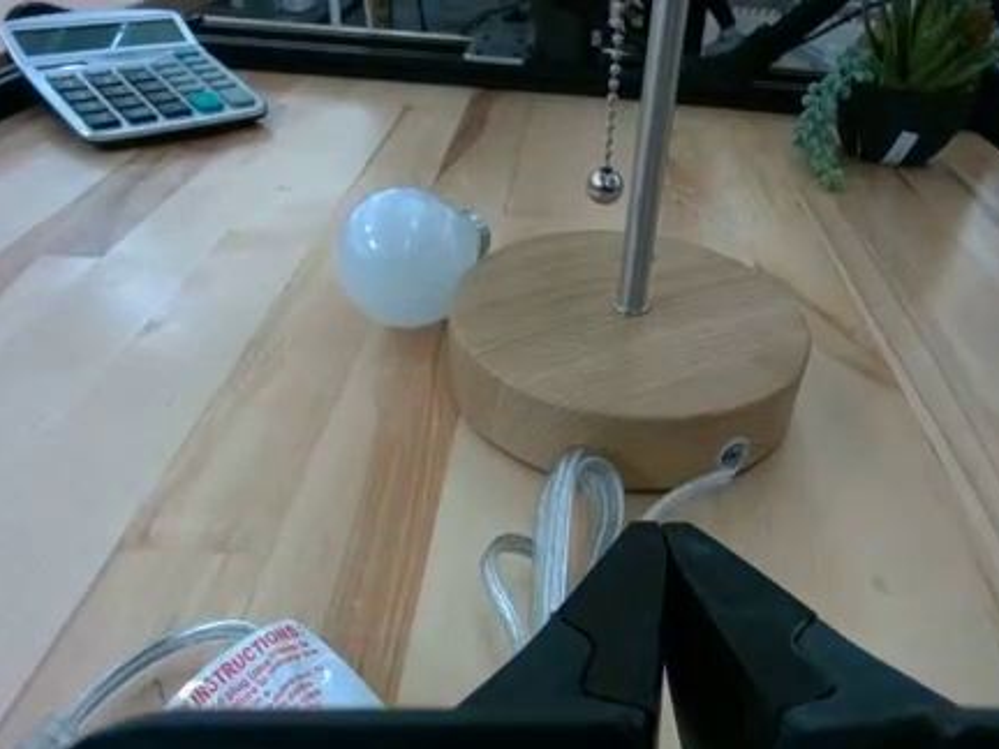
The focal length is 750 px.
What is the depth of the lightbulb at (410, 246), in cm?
31.4
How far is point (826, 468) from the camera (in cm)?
27.8
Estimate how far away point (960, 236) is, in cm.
46.4
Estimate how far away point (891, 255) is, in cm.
43.3
